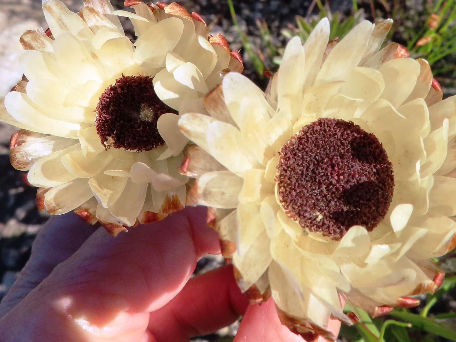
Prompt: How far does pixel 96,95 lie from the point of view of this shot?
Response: 3.6 in

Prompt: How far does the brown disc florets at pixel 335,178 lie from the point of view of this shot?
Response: 3.4 in

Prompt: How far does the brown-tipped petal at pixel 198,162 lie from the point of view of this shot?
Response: 3.0 in

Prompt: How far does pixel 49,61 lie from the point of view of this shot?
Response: 3.4 in

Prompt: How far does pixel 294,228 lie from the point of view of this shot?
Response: 3.3 in

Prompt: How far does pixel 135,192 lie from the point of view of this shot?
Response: 3.4 in

